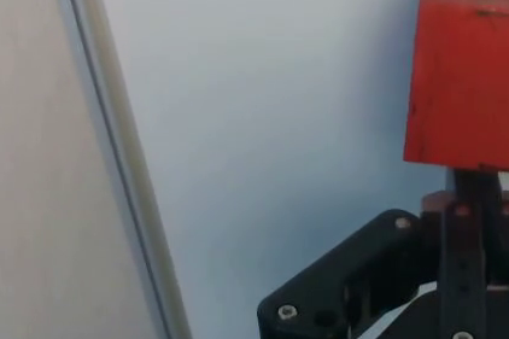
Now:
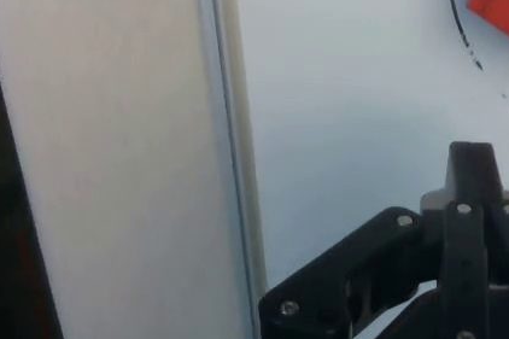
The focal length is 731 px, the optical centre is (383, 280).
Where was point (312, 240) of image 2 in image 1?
[220, 198]
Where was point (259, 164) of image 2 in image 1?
[138, 103]
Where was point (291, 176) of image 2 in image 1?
[180, 117]
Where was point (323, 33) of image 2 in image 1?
out of view
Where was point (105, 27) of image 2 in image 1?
out of view
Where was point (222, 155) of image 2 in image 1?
[89, 93]
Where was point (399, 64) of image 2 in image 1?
out of view
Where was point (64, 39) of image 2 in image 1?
out of view
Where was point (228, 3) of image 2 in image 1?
out of view
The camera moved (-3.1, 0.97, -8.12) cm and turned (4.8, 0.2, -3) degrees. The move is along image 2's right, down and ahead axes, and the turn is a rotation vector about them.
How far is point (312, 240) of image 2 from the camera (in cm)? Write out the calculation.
Match in image 1: (220, 198)
Lens distortion: small
Without the rotation = (220, 198) rotated by (-4.8, -0.2, 3) degrees = (221, 251)
Disparity in x = 221 - 312 = -91 px
Pixels from centre = 221 - 383 = -162 px
Depth = (focal length × move right - pixels from centre × move ahead) / disparity = (731 × (-3.1) - (-162) × (-8.12)) / (-91) = (-2266.1 - 1315.44) / (-91) = -3581.54 / (-91) = 39.4 cm
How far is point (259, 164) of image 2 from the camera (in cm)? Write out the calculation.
Match in image 1: (138, 103)
Lens distortion: small
Without the rotation = (138, 103) rotated by (-4.8, -0.2, 3) degrees = (147, 154)
Disparity in x = 147 - 259 = -112 px
Pixels from centre = 147 - 383 = -236 px
Depth = (focal length × move right - pixels from centre × move ahead) / disparity = (731 × (-3.1) - (-236) × (-8.12)) / (-112) = (-2266.1 - 1916.32) / (-112) = -4182.42 / (-112) = 37.3 cm
